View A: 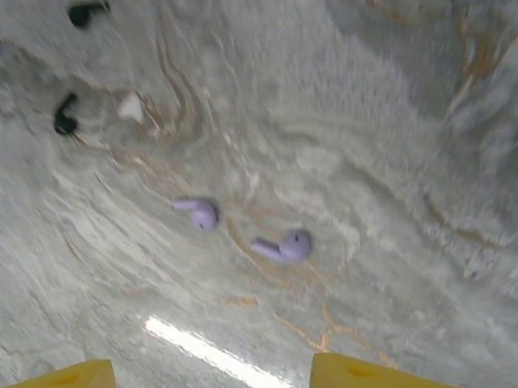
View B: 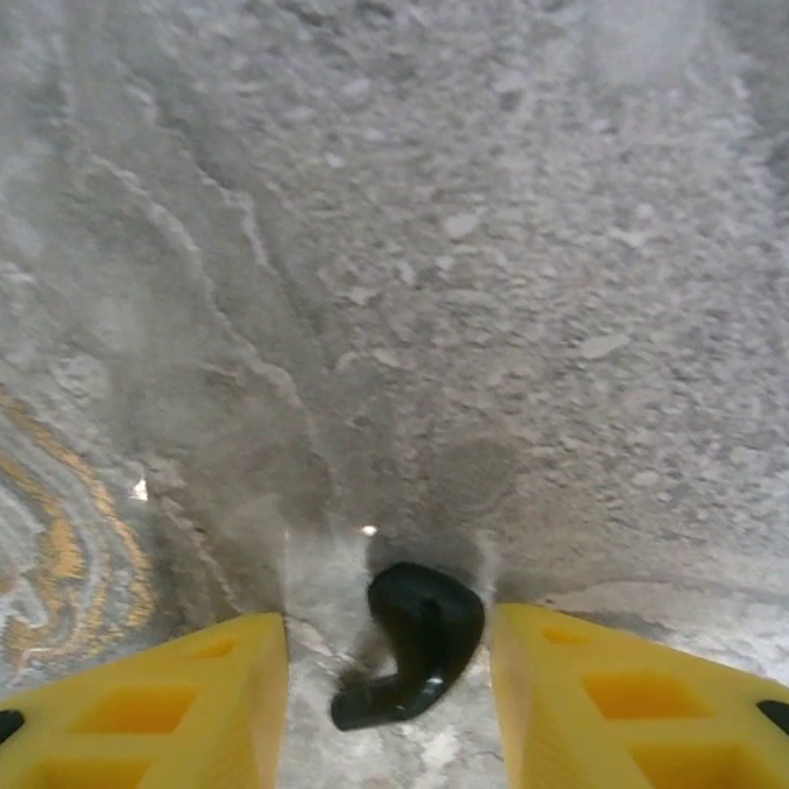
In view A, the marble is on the right.
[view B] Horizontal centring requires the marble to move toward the right.
